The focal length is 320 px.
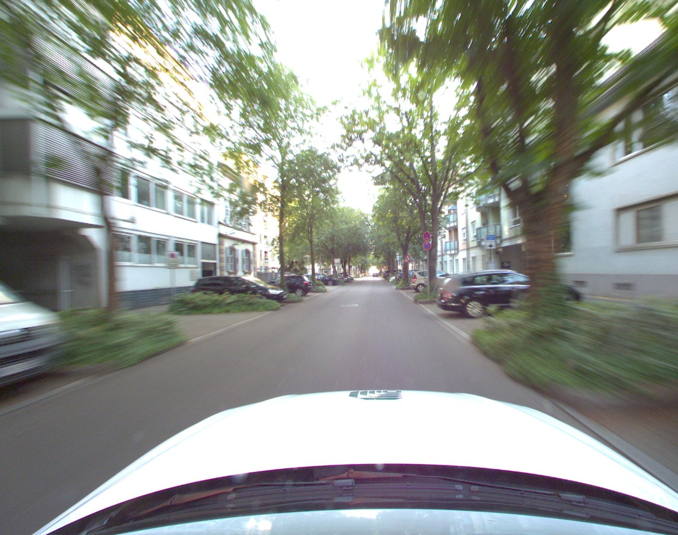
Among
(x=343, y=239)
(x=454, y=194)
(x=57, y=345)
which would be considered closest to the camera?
(x=57, y=345)

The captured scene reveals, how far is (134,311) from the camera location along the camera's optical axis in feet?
24.6

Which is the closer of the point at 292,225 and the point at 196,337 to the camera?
the point at 196,337

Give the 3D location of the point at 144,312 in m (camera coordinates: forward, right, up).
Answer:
(8.07, -4.52, -1.06)

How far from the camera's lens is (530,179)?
16.2 ft

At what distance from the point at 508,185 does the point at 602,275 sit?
947 cm

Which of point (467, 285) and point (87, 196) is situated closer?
point (467, 285)

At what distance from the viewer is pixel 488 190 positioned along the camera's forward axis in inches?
223

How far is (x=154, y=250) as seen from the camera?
17721 millimetres

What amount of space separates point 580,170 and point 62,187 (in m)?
14.5

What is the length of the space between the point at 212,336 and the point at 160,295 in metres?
11.3

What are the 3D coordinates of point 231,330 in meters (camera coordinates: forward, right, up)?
(9.12, -2.88, -1.71)

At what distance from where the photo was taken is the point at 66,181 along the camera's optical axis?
37.6 ft

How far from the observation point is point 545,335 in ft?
14.6

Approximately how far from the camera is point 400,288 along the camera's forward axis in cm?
2664

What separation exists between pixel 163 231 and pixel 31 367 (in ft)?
48.6

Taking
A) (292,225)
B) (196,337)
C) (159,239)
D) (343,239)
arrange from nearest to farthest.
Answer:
(196,337) < (159,239) < (292,225) < (343,239)

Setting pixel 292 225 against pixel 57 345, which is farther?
pixel 292 225

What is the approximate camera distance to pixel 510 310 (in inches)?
215

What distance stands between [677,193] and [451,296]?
7112 millimetres

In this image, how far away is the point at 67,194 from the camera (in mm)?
11595

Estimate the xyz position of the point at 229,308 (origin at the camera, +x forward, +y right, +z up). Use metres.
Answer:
(14.33, -4.61, -1.76)

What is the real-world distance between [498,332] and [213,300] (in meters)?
12.2
